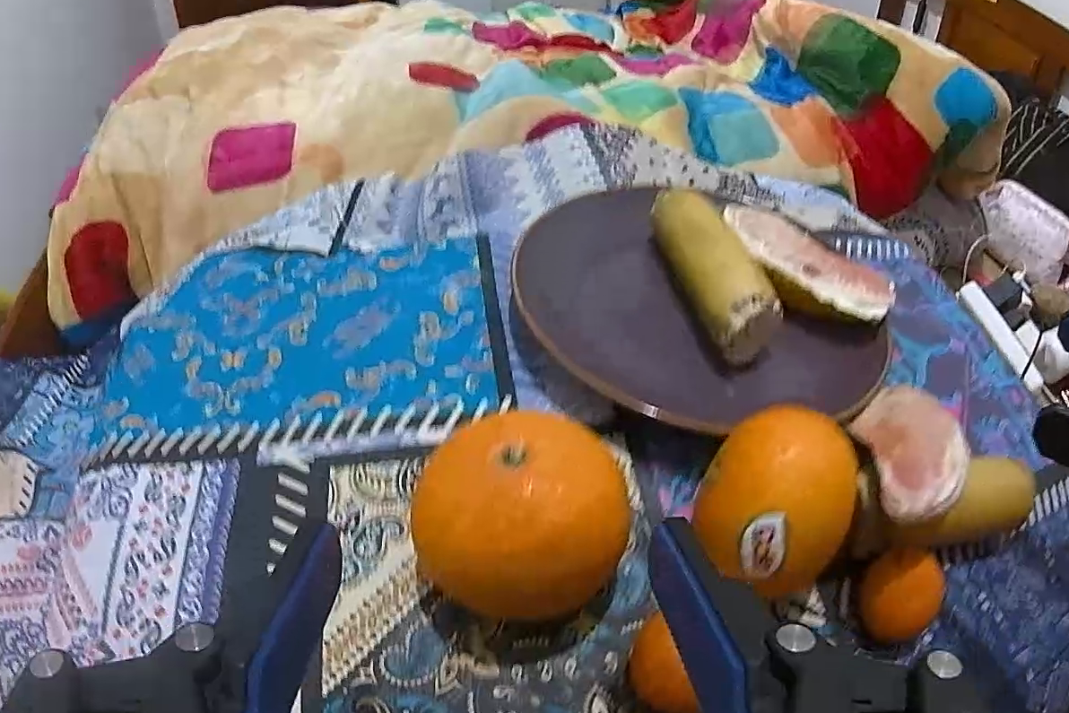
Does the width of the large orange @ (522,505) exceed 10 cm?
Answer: no
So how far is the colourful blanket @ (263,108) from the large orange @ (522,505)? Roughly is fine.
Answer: ~54 cm
